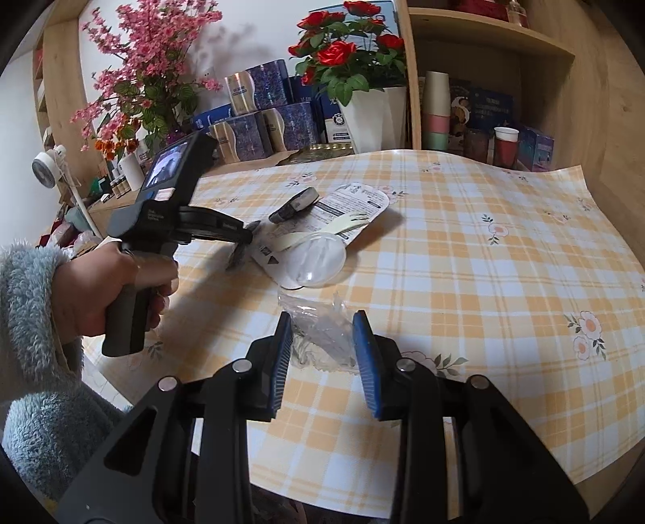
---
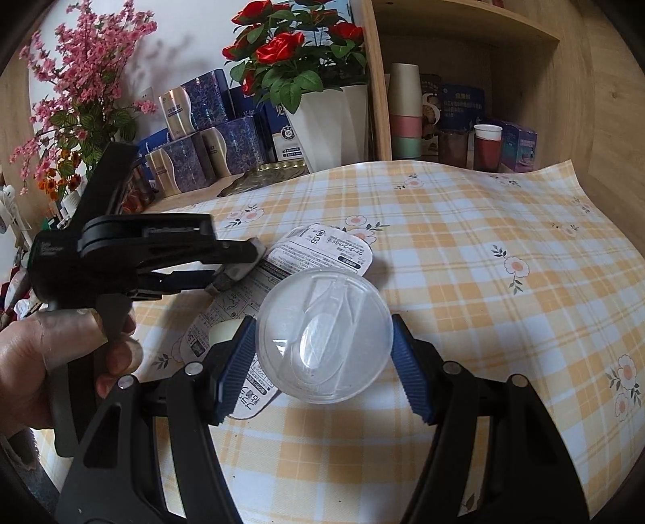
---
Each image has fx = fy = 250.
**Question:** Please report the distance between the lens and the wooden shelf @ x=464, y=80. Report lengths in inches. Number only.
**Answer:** 19.9

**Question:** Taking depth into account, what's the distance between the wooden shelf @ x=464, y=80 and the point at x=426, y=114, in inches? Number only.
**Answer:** 9.4

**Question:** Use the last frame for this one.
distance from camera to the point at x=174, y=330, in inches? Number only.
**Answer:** 7.8

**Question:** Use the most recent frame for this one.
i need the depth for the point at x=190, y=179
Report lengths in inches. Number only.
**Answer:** 25.0

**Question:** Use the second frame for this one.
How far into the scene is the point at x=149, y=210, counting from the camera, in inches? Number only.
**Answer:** 24.8

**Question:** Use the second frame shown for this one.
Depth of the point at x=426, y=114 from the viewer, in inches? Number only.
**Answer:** 19.7

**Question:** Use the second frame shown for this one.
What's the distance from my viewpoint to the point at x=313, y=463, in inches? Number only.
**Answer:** 4.2

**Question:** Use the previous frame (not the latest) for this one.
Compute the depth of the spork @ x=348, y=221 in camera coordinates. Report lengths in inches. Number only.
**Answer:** 10.7

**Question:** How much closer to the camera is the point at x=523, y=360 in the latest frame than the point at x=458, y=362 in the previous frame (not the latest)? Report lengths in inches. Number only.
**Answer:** 1.4

